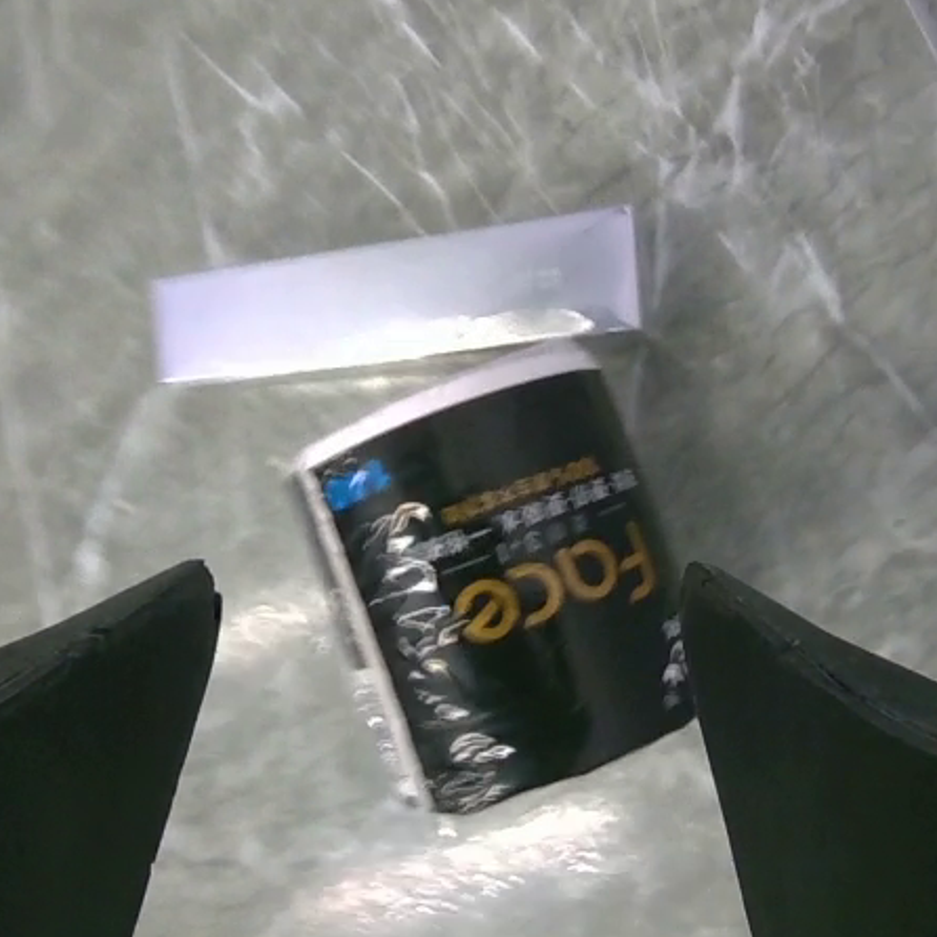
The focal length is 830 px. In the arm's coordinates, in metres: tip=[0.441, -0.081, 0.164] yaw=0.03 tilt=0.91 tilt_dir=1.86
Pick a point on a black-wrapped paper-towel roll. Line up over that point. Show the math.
Black-wrapped paper-towel roll: pixel (492, 547)
Spot straight below the gripper: (524, 555)
Error right in the image ≈ -0.007 m
Error up in the image ≈ 0.002 m
Image right, in the arm's axes = (cos(yaw), sin(yaw)) = (cos(0.03), sin(0.03)) = (1.000, 0.030)
Image up, in the arm's axes = (-sin(yaw), cos(yaw)) = (-0.030, 1.000)
Move = error right × image right + error up × image up = -0.007 × (1.000, 0.030) + 0.002 × (-0.030, 1.000) = (-0.007, 0.002) m
Goal = tip + move = (0.441, -0.081) + (-0.007, 0.002) = (0.434, -0.079) m
Distance to move = √((-0.007)² + 0.002²) = 0.007 m
Already lined up (within 0.02 m)? 0.007 < 0.02, so yes
